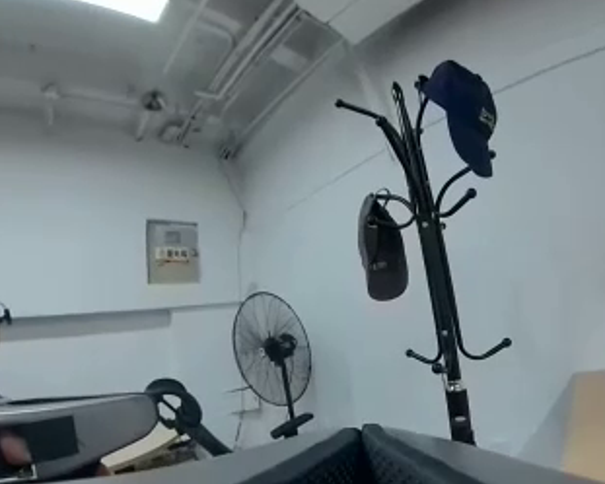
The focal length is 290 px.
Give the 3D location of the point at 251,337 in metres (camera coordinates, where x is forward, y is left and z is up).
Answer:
(2.171, 0.396, -0.711)

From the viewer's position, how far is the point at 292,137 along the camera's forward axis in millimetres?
2605

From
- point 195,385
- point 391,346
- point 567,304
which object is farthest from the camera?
point 195,385

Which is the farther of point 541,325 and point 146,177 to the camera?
point 146,177

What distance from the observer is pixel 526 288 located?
3.550 feet

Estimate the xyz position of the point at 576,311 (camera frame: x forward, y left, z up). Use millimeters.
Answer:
(891, -1149, -271)

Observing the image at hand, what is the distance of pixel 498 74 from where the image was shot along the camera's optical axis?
1.255m

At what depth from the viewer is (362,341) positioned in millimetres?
1832

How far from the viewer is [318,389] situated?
214.2 cm

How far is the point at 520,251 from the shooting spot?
112.1 centimetres

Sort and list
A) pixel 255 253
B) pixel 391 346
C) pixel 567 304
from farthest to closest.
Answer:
pixel 255 253 → pixel 391 346 → pixel 567 304

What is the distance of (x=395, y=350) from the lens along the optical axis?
1.622 m

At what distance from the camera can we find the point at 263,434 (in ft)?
8.210

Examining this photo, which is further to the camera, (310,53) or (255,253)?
(255,253)

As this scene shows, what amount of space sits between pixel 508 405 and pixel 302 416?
1100 mm

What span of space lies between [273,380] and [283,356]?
272 mm

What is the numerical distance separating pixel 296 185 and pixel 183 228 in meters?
1.164

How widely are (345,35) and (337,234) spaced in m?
1.372

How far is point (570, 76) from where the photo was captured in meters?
0.966

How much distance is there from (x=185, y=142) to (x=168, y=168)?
348 mm

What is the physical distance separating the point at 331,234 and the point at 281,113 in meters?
1.395

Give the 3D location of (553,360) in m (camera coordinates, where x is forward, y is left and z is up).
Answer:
(0.935, -1.091, -0.506)

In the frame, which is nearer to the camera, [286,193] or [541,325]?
[541,325]
